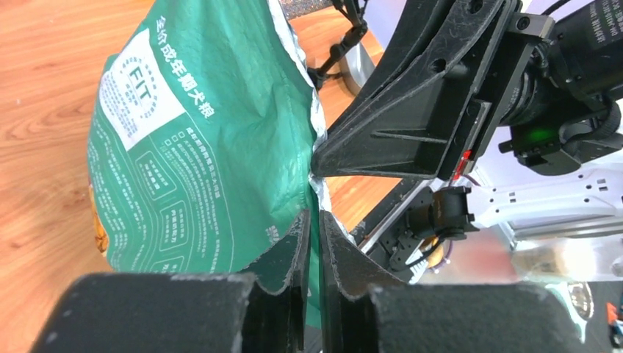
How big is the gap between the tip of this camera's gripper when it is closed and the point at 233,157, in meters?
0.058

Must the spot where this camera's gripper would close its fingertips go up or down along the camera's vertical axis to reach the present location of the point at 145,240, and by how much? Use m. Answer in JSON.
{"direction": "down", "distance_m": 0.025}

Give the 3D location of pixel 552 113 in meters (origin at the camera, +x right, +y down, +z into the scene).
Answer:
(0.186, -0.052, 0.248)

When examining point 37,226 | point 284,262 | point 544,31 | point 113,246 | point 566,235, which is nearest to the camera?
point 284,262

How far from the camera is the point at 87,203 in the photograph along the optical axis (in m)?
0.388

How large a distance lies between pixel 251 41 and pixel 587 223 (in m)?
0.816

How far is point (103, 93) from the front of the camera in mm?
219

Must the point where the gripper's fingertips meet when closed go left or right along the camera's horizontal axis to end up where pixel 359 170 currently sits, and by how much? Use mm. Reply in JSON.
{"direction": "right", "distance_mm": 24}

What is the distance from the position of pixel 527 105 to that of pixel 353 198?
0.403 meters

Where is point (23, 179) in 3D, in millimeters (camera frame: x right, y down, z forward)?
(-339, 0, 363)

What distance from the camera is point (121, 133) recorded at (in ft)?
0.711

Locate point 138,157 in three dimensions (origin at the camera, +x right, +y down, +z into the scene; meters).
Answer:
(-0.121, -0.015, 0.213)

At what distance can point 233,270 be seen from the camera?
0.592ft

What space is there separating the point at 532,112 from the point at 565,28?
5.5cm

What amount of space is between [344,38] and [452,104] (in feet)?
1.133

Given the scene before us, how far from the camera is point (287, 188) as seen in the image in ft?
0.503

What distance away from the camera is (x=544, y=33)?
0.152 m

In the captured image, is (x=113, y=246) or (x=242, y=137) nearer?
(x=242, y=137)

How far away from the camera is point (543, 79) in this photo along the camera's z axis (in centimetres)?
21.0

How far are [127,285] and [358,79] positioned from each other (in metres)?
0.670

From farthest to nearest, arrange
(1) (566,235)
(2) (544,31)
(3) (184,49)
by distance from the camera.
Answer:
(1) (566,235), (3) (184,49), (2) (544,31)

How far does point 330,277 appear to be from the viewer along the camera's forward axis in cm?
7.7

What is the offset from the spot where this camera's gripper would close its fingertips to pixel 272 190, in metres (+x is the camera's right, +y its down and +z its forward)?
(-0.020, -0.012, 0.006)

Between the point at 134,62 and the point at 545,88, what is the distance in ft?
0.898

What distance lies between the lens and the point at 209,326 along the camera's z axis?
3.1 cm

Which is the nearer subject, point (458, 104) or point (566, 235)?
point (458, 104)

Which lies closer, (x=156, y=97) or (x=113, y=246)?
(x=156, y=97)
